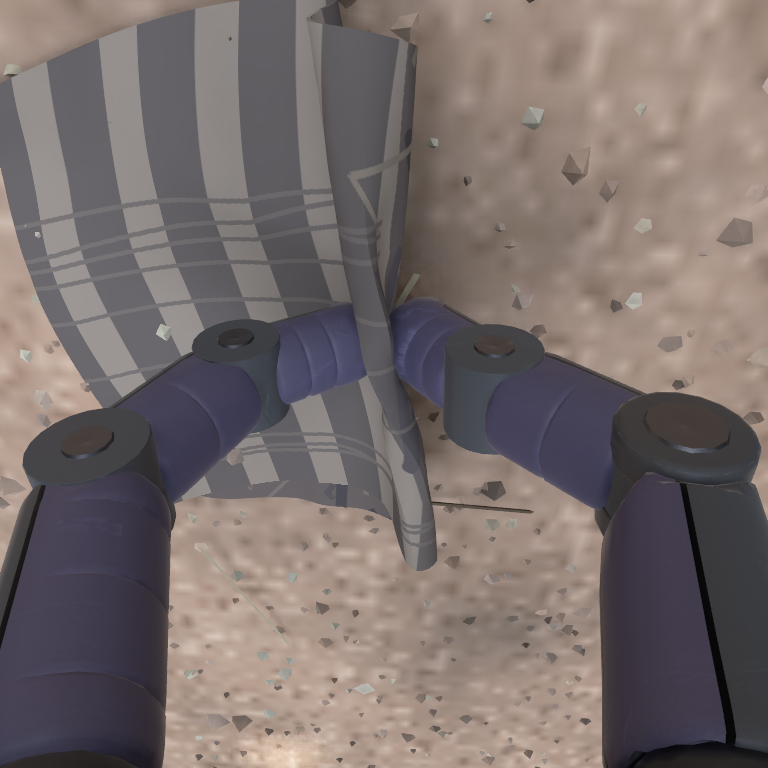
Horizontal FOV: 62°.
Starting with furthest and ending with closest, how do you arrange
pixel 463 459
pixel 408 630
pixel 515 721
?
pixel 515 721, pixel 408 630, pixel 463 459

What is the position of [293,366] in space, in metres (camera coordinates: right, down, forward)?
(-0.017, -0.003, 0.117)

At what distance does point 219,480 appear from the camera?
17.1 centimetres

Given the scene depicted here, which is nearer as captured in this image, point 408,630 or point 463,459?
point 463,459

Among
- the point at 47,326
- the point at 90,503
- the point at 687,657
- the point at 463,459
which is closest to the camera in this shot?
the point at 687,657

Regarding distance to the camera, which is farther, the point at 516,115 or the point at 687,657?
the point at 516,115

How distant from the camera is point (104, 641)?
6.5 cm

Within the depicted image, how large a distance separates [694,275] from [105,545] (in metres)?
0.126

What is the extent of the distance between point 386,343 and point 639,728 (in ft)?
0.247

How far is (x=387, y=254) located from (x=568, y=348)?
0.185 ft

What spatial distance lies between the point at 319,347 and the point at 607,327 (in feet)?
0.227

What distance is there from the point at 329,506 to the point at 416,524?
1.84 inches

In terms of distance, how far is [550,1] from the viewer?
0.110 m

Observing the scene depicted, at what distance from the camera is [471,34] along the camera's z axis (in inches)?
4.46

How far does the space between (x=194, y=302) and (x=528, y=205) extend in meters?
0.075

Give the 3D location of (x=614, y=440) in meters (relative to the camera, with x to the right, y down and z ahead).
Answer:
(0.032, 0.008, 0.089)

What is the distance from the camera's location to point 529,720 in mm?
242

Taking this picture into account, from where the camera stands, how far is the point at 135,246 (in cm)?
13.4

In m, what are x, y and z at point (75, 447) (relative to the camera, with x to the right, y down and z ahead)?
(-0.044, 0.009, 0.090)

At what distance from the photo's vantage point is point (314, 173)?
12.3 cm

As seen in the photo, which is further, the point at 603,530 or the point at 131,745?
the point at 603,530

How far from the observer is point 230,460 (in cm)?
16.6

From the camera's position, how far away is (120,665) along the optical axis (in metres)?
0.065
